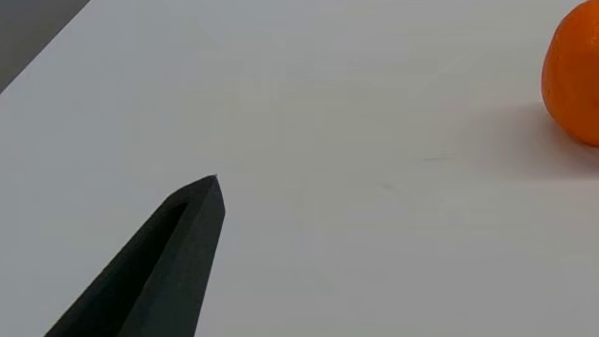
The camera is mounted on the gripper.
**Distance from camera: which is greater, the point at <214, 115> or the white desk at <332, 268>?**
point at <214, 115>

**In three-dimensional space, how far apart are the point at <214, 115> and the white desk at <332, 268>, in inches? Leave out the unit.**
6.0

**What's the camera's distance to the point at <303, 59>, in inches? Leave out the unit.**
17.2

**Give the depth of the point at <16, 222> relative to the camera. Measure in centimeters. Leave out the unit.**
33.2

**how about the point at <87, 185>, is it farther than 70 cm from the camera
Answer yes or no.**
No.

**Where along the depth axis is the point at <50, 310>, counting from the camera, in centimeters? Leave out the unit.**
28.0

